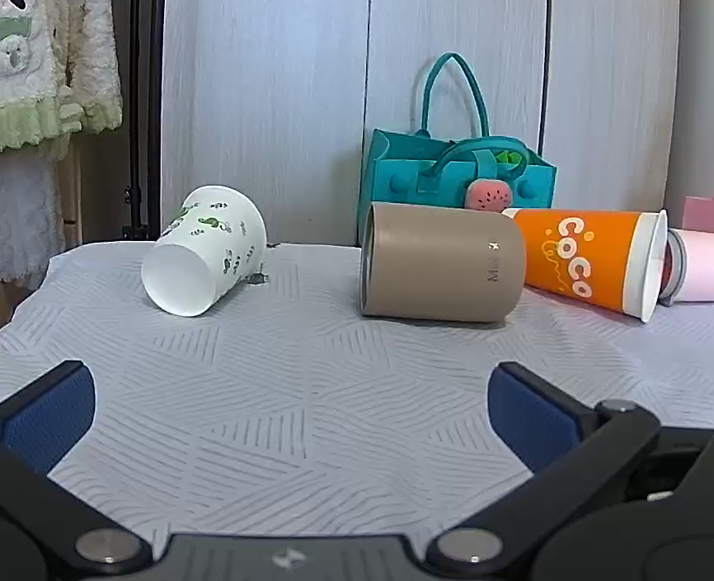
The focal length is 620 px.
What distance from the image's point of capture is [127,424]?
262mm

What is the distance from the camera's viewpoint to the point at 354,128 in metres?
1.025

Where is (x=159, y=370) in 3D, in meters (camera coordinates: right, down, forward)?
(-0.103, 0.044, 0.313)

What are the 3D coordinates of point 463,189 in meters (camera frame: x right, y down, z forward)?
(0.158, -0.145, 0.885)

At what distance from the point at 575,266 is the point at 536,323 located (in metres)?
0.060

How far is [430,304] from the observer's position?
1.293 feet

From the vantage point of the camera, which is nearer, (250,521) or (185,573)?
(185,573)

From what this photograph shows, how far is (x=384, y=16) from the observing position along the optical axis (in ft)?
3.186

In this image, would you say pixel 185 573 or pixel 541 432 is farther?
pixel 541 432

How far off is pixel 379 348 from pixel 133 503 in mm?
192

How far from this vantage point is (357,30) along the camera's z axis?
969 mm

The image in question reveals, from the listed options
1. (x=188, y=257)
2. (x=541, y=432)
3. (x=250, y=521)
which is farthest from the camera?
(x=188, y=257)

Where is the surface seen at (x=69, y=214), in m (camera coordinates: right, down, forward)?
(-0.542, -0.138, 1.069)

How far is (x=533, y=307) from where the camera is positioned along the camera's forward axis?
0.454 metres

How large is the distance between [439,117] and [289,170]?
27.7cm

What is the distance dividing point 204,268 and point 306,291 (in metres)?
0.096

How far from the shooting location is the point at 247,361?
33.8cm

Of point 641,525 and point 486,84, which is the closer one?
point 641,525

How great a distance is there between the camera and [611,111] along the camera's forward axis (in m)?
1.130

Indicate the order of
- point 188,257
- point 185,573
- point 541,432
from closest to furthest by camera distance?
point 185,573
point 541,432
point 188,257

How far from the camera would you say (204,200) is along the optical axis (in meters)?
0.410

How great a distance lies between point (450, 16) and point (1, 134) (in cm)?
75.9

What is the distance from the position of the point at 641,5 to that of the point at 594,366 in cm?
104.0
